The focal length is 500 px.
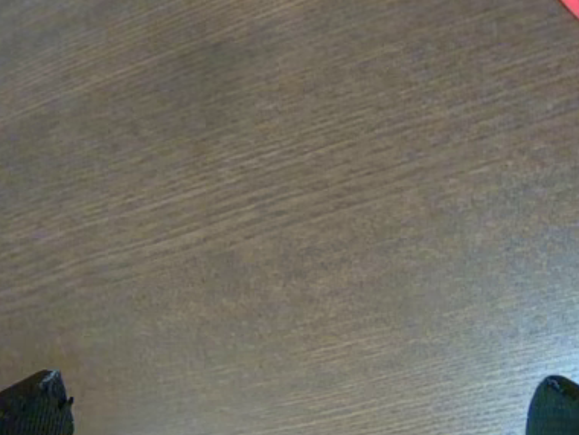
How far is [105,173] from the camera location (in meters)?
0.28

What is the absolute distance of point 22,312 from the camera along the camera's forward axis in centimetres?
29.0

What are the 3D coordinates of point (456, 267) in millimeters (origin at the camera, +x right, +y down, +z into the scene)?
(82, 25, 240)

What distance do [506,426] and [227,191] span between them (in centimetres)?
18.2

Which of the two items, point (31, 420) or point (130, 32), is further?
point (130, 32)

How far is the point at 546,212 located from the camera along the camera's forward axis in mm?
231

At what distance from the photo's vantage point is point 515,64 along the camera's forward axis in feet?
0.76

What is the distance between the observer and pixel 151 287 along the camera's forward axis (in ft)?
0.89

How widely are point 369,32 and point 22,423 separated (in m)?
0.22

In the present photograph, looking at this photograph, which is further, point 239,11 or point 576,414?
point 239,11

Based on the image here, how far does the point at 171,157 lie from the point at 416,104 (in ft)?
0.43

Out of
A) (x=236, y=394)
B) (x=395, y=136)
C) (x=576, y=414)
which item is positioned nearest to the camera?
(x=576, y=414)

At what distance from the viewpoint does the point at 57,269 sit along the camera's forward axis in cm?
28.4

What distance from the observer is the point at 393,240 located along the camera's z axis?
24.6cm

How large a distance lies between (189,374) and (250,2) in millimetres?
200

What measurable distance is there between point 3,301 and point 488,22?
0.30 metres

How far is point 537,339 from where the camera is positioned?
23.5 centimetres

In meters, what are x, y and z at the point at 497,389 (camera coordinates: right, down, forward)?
(0.102, 0.084, 0.239)

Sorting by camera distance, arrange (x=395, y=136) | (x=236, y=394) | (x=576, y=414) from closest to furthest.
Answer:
(x=576, y=414) → (x=395, y=136) → (x=236, y=394)

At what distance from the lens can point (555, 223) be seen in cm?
23.1

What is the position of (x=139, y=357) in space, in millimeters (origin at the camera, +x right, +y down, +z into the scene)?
(-83, 78, 276)

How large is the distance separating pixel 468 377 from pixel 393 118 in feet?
0.44

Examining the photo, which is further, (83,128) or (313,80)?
(83,128)
